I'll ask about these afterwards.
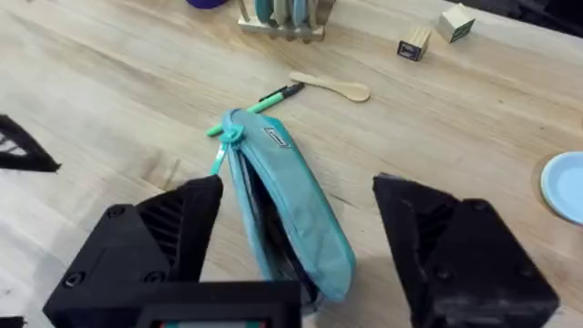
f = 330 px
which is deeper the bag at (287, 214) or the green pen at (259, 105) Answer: the green pen
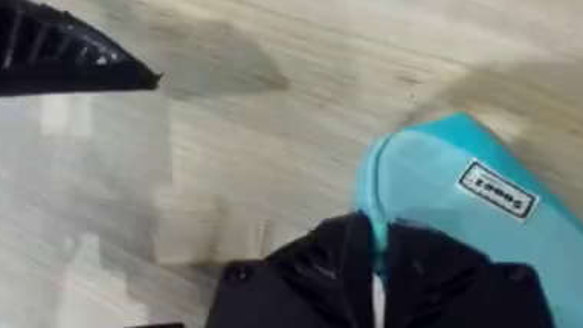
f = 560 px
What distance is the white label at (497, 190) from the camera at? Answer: approx. 221 millimeters
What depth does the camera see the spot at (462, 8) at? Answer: approx. 280 millimeters
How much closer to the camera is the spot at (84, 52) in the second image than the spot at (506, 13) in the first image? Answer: 1202 millimeters
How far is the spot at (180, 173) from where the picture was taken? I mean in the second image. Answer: approx. 344 millimeters
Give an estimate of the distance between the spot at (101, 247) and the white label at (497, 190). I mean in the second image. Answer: approx. 251 millimeters
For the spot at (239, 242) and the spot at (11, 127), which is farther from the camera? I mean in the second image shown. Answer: the spot at (11, 127)
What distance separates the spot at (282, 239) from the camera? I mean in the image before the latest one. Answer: approx. 331 millimeters
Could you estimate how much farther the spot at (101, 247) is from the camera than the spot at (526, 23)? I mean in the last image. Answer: approx. 98 millimeters
